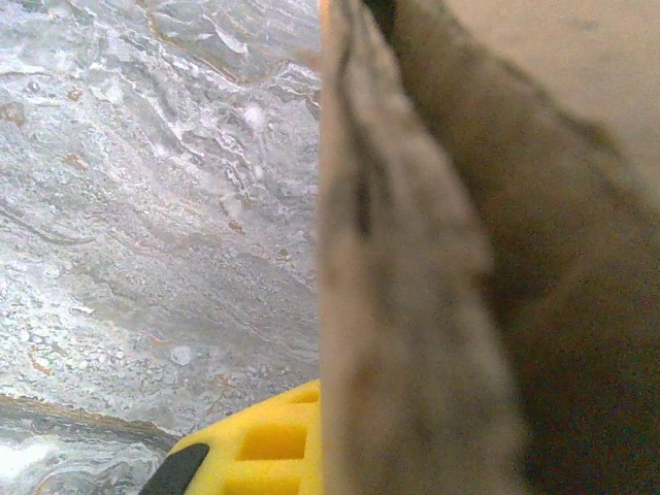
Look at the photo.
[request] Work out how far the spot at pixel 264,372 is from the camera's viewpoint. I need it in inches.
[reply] The spot at pixel 264,372 sits about 8.9 in away.
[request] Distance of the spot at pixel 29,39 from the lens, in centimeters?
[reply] 24.7 cm from the camera.
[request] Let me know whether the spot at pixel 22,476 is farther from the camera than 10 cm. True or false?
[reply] True.
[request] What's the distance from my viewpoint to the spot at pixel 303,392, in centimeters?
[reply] The depth is 8.4 cm.
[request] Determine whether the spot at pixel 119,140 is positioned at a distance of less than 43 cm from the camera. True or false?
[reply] True.
